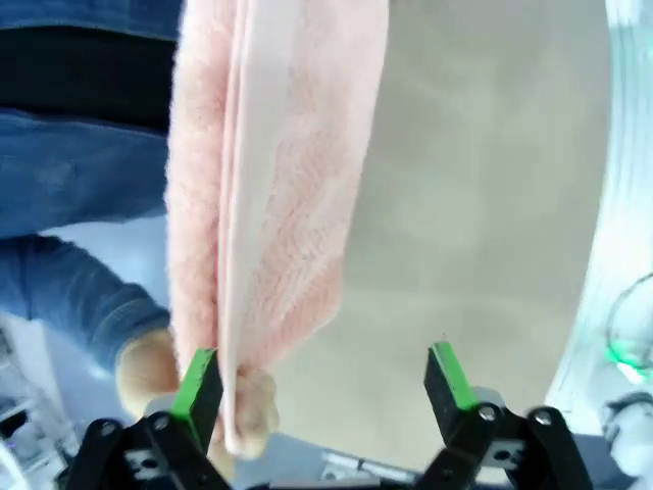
how far away is the surface at [5, 248] from the surface at [610, 319]
[mm] Roughly is fine. Format: JSON Answer: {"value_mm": 1002}
The surface at [521, 89] — depth (mm)? Roughly is fine. Format: JSON Answer: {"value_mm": 463}
For the surface at [403, 445] and the surface at [43, 429], which is farther from the camera? Format: JSON Answer: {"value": "surface at [43, 429]"}
Depth to the surface at [386, 230], please. [mm] Roughly is fine. Format: JSON Answer: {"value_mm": 579}
Find the real distance, not the image one, between the surface at [393, 229] and the surface at [386, 230]. [mm] Roughly is fine. Format: JSON Answer: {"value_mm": 12}
